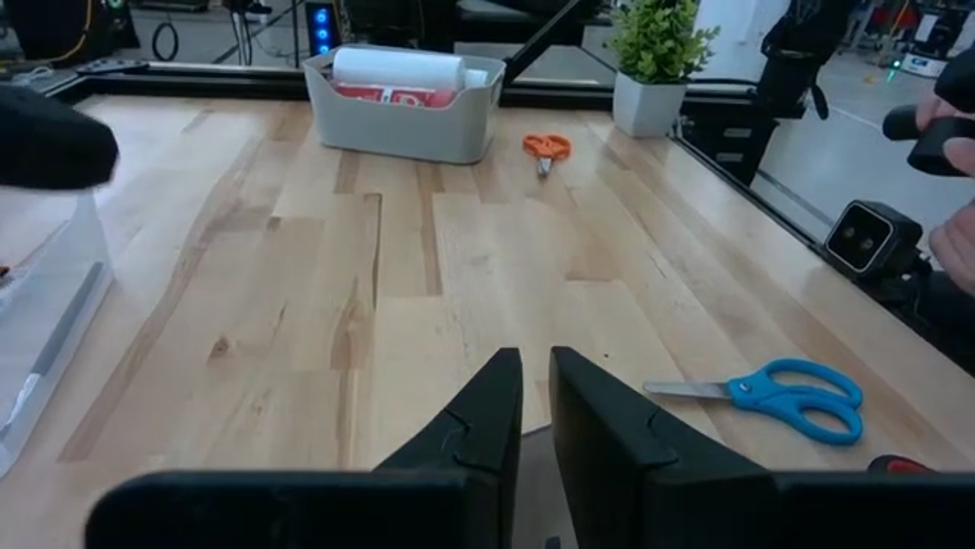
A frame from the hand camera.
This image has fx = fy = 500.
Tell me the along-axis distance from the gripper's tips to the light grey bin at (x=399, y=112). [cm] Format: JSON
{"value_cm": 42}
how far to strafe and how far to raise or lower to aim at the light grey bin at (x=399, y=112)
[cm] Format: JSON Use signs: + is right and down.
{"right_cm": -10, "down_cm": -4}
